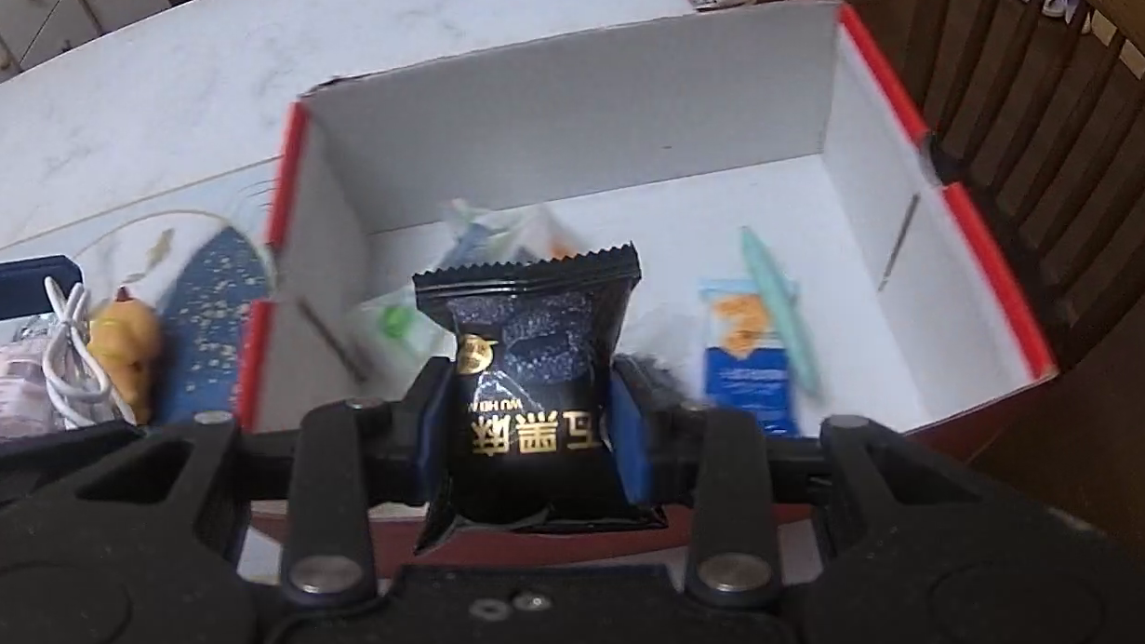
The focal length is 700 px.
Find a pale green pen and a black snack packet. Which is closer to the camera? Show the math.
Pale green pen: pixel (778, 301), depth ≈ 31.1 cm
Black snack packet: pixel (536, 330), depth ≈ 14.5 cm
Compare the depths: 14.5 < 31.1
Closer: black snack packet
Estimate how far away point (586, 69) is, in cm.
33.6
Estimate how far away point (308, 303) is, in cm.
29.1
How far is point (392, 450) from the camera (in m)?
0.098
